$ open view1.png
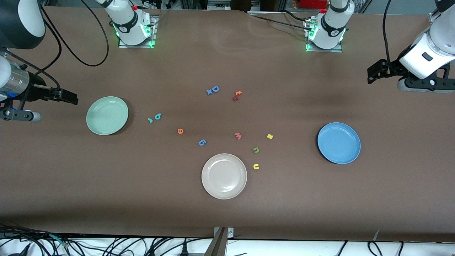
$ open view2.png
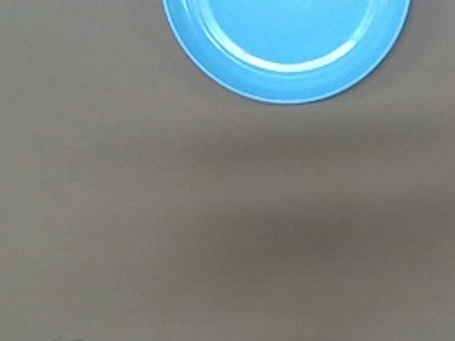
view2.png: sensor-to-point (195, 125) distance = 23 in
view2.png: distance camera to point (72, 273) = 25 in
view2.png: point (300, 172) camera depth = 23 in
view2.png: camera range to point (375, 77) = 22 in
